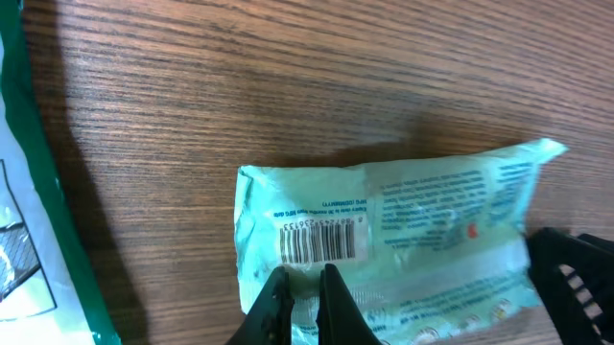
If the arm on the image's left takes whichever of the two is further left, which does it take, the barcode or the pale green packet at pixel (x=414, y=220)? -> The barcode.
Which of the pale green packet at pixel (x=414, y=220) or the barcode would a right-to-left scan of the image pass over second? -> The barcode.
